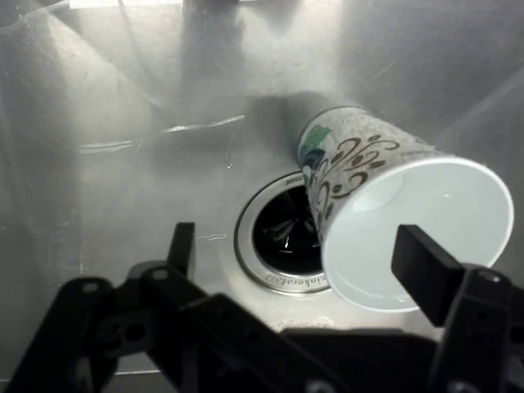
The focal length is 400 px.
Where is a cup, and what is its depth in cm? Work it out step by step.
Pixel: (462, 195)
Opposite edges: (351, 302), (425, 142)
Span in the image = √((425 - 351)² + (302 - 142)²) = 176 px
True span ≈ 8.3 cm
Depth = focal length · true span / span in the image = 400 · 8.3 / 176 = 18.9 cm
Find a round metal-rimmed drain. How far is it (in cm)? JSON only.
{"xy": [277, 244], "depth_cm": 32.3}
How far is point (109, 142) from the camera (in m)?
0.27
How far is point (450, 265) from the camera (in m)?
0.13
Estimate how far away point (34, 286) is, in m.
0.32
